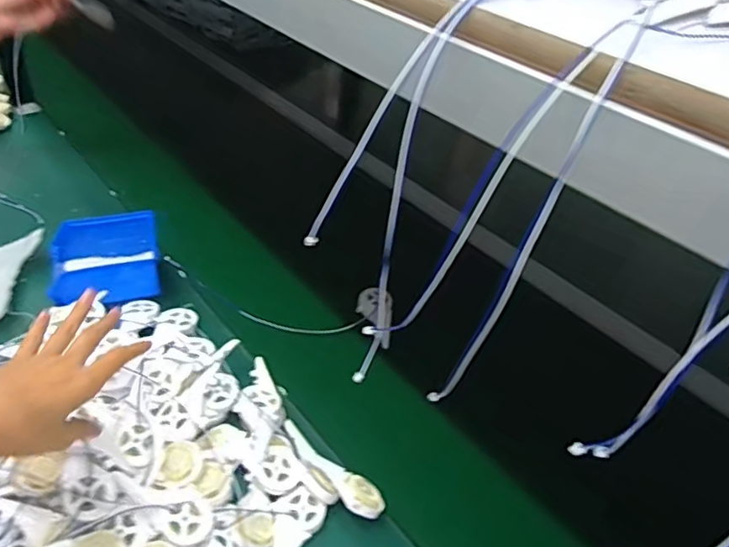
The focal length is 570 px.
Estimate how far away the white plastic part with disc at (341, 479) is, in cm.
55.8
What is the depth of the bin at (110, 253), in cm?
73.7
